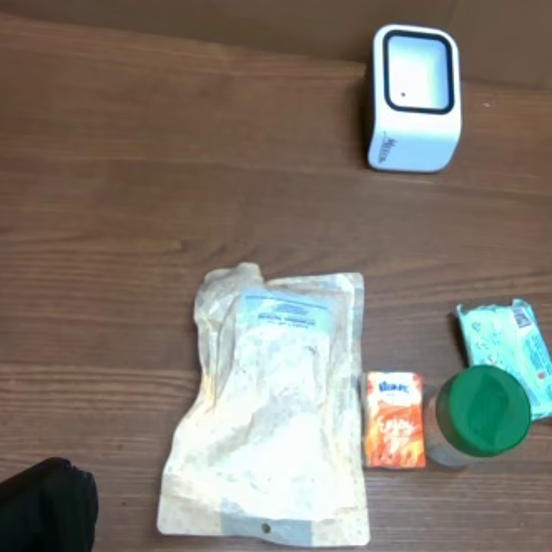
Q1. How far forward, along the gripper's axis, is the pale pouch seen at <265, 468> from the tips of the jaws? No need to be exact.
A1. Approximately 24 centimeters

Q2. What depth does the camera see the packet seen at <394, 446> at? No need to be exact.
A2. Approximately 43 centimeters

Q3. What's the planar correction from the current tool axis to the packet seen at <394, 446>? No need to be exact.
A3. 4 centimeters right and 22 centimeters down

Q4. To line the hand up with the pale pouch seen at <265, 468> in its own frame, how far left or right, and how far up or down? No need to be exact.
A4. 6 centimeters left and 22 centimeters down

